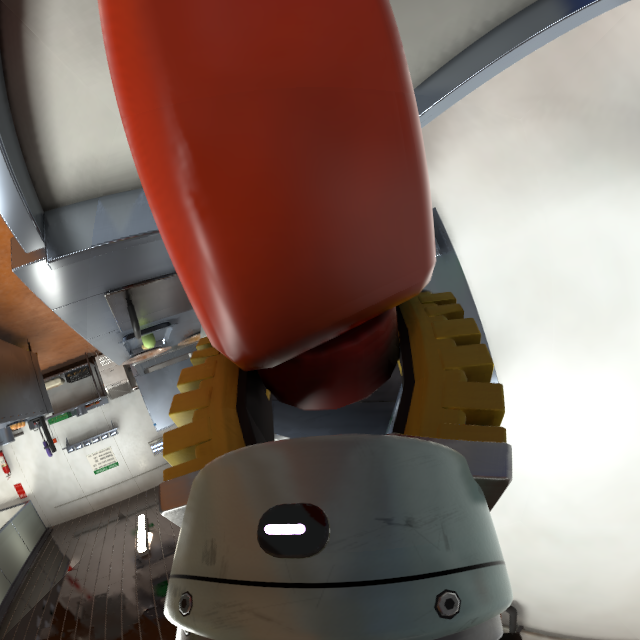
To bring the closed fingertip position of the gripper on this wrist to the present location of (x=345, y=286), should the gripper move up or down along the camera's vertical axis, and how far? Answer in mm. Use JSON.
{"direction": "up", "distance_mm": 21}

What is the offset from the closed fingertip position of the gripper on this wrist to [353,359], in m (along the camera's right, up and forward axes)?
(0.006, 0.002, -0.033)

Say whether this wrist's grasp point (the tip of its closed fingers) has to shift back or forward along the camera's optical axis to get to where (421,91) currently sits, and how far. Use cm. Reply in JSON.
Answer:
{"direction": "forward", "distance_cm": 5.4}

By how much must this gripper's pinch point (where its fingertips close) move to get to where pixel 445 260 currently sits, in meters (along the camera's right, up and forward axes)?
(0.264, 0.140, 0.468)

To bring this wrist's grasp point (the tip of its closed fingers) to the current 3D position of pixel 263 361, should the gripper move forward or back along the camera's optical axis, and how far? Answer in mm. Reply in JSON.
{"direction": "back", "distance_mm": 46}

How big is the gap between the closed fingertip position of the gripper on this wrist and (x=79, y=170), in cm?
18.7

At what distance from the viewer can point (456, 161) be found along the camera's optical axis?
0.488m

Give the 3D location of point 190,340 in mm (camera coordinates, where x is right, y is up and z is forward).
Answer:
(-607, -96, 1298)

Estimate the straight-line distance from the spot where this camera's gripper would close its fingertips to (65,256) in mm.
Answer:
181

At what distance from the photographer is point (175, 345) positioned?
137.3 centimetres

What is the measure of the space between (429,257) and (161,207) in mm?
70

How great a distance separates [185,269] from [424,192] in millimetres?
62

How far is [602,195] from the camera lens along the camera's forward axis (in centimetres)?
29.4

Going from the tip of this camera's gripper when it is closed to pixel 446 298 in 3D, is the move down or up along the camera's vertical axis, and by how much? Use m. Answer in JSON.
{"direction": "up", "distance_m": 0.021}

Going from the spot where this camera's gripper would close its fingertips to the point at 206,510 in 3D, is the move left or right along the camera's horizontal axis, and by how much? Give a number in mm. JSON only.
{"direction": "left", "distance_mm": 22}

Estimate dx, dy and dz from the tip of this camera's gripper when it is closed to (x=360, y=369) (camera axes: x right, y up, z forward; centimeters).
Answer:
(0.9, -0.2, -3.1)

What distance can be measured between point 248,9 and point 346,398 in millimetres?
105

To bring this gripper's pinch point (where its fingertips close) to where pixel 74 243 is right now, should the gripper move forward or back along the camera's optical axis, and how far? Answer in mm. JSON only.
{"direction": "forward", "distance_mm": 28}

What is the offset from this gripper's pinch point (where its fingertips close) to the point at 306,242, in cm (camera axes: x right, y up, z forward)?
(-0.6, 2.9, -5.7)

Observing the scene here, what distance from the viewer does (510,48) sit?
10.7 cm
